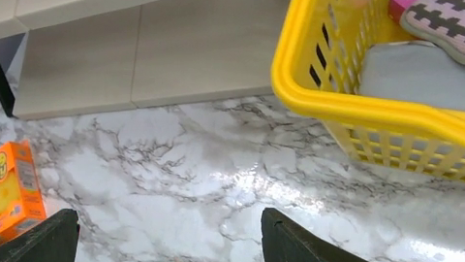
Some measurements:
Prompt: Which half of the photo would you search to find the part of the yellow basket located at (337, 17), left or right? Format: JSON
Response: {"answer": "right"}

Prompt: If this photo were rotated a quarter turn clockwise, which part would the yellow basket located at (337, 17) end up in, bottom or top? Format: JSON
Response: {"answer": "bottom"}

